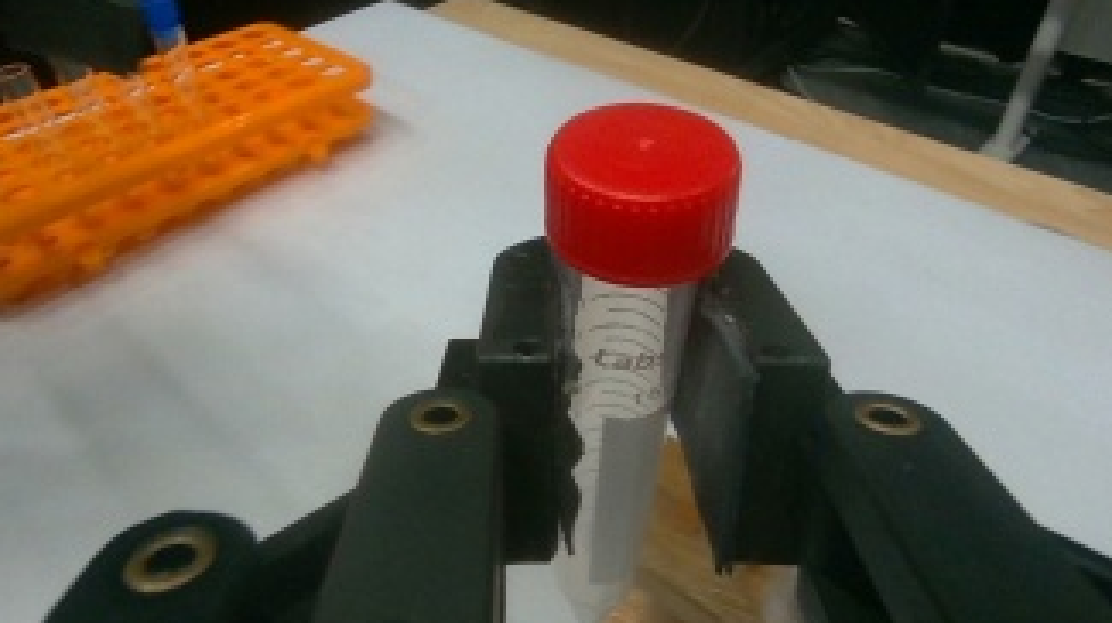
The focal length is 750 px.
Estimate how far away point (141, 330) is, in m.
0.342
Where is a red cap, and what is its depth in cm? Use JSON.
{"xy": [641, 155], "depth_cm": 7.1}
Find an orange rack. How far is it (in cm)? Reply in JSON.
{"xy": [118, 152], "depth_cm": 37.6}
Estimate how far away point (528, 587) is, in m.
0.245
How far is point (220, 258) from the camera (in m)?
0.384
